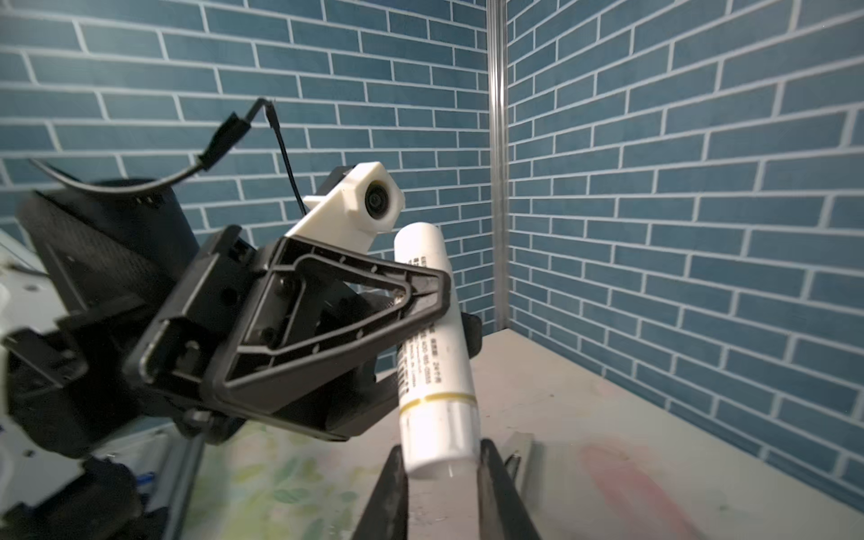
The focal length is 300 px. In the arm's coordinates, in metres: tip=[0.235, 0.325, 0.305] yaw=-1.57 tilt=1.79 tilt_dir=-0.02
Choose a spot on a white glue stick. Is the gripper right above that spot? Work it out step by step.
White glue stick: at (432, 356)
Spot straight below the gripper: (436, 457)
Offset right in the picture ≈ 0.001 m
Offset up in the picture ≈ 0.011 m
Picture right, in the arm's axes = (cos(yaw), sin(yaw)) = (cos(-1.57), sin(-1.57)) = (0.001, -1.000)
Picture up, in the arm's axes = (-sin(yaw), cos(yaw)) = (1.000, 0.001)
Move = offset right * picture right + offset up * picture up = 0.001 * (0.001, -1.000) + 0.011 * (1.000, 0.001) = (0.011, -0.001) m
Target = tip + move = (0.235, 0.325) + (0.011, -0.001) = (0.246, 0.324) m
Length of the move = sqrt(0.011^2 + (-0.001)^2) = 0.011 m
Lined up (within 0.02 m)? 0.011 < 0.02, so yes
